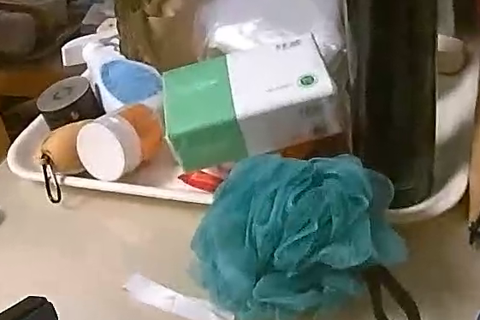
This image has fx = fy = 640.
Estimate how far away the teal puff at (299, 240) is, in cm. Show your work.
True span ~ 12.6 cm
Edge pixels: (196, 229), (406, 252)
Span in pixels = sqrt((406 - 196)**2 + (252 - 229)**2) = 211 px
Distance from the camera = focal length * true span / span in pixels = 640 * 12.6 / 211 = 38.2 cm
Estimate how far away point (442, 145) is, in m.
0.526
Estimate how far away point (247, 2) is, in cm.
62.0
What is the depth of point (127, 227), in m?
0.509
